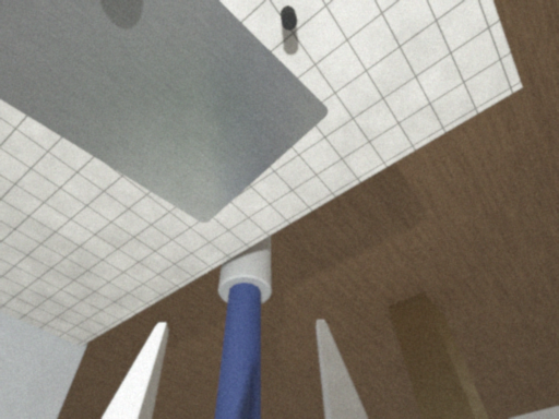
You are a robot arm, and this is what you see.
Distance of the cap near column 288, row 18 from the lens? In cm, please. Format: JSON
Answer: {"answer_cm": 33.1}
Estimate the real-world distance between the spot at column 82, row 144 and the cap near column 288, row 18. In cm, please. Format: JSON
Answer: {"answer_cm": 29.2}
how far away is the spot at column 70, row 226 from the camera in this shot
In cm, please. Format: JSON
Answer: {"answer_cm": 53.0}
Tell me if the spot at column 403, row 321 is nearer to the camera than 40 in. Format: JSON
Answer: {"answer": false}
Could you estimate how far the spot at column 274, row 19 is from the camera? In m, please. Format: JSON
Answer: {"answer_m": 0.358}
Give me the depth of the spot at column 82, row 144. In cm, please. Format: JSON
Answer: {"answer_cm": 44.3}
